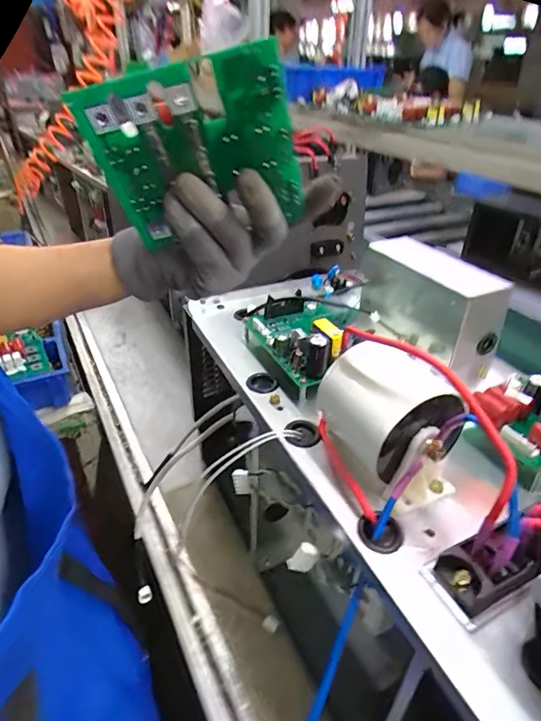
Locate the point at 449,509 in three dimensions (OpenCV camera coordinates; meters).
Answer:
(0.123, 0.103, 0.311)

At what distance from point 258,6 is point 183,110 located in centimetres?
125.4

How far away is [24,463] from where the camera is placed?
232 millimetres

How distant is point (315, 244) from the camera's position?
0.681 metres

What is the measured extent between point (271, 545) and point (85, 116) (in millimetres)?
477

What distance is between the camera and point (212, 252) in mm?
306

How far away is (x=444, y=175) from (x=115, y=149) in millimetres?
2091

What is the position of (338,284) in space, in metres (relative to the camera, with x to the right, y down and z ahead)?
(0.081, -0.090, 0.535)

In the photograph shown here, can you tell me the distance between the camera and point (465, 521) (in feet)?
1.005

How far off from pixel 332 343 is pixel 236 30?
1.794 m

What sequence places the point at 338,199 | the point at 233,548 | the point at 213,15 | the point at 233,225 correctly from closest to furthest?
the point at 233,225, the point at 233,548, the point at 338,199, the point at 213,15

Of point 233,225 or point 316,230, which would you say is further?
point 316,230

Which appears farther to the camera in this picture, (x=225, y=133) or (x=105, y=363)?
(x=105, y=363)

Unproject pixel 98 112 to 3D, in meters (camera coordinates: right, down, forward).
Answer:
(-0.097, -0.140, 0.253)

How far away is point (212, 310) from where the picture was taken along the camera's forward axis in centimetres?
56.2

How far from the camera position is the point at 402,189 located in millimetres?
2062

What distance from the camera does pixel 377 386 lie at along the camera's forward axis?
0.295 metres

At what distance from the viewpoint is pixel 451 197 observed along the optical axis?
1899 mm

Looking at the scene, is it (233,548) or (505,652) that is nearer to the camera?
(505,652)

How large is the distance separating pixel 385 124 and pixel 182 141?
2.786ft

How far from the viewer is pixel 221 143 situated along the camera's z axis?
27.7cm

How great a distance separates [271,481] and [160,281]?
20.2 centimetres

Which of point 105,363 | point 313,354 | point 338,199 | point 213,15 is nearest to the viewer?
point 313,354
